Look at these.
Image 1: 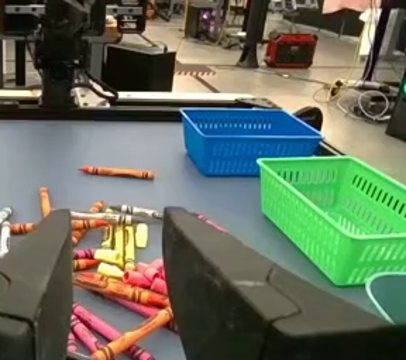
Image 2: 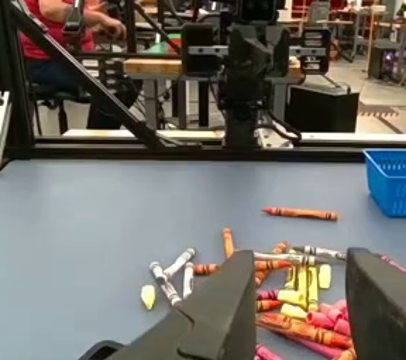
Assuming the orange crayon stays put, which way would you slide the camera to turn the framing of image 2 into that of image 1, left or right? Right.
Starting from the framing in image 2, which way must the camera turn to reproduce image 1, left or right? Right.
